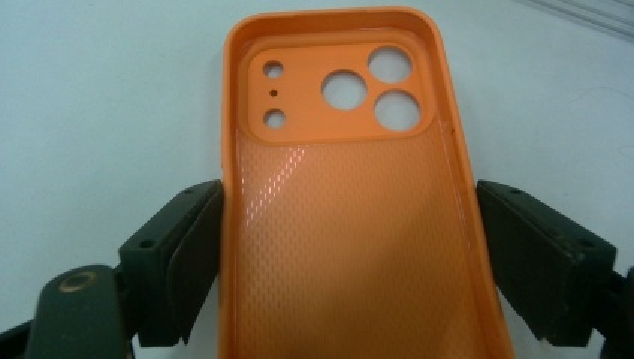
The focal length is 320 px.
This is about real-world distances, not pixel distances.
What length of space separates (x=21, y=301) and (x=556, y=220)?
5.58 inches

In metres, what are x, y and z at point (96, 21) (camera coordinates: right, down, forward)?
(-0.092, -0.066, 0.134)

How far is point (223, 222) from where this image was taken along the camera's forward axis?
0.085m

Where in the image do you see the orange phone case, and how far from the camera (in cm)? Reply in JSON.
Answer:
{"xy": [352, 225], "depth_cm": 8.8}

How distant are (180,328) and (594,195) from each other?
13.0cm

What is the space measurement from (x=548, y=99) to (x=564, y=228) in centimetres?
7.7

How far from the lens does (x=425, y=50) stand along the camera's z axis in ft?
0.340

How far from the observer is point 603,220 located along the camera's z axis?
0.104 metres

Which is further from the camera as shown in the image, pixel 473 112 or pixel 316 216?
pixel 473 112

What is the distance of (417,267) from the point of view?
85 millimetres

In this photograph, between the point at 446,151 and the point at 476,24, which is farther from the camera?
the point at 476,24

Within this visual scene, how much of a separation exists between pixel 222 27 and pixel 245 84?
0.047 meters

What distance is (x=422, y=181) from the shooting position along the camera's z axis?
0.302 feet

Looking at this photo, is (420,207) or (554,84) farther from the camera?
(554,84)

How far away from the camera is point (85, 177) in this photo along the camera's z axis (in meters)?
0.110

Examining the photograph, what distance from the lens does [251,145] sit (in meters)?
0.096

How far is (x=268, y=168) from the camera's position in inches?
3.69

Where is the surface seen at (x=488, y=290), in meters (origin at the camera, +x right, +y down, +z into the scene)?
(0.043, 0.028, 0.080)
